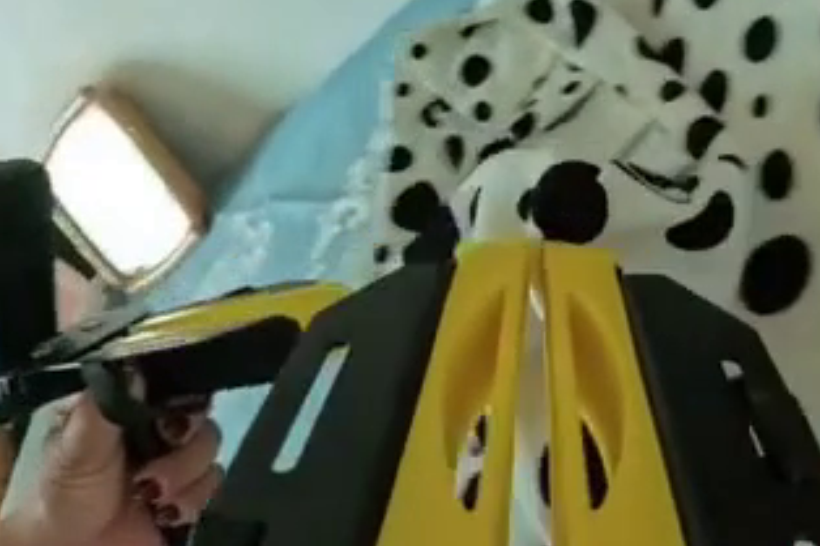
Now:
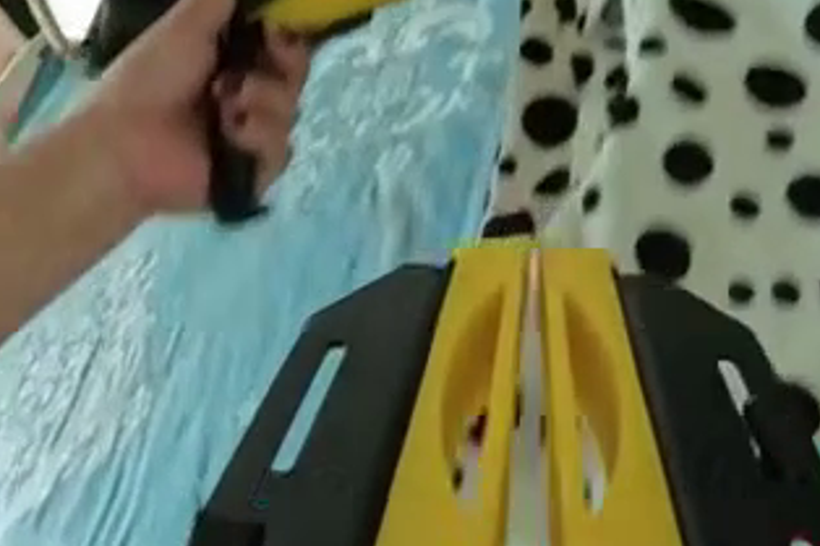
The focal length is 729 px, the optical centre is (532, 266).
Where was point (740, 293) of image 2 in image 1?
hidden
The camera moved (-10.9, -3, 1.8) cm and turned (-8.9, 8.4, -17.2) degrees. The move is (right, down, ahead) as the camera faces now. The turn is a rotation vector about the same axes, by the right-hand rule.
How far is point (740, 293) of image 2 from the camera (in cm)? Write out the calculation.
Match in image 1: hidden, so can't triangulate
Estimated depth ≈ 29.6 cm
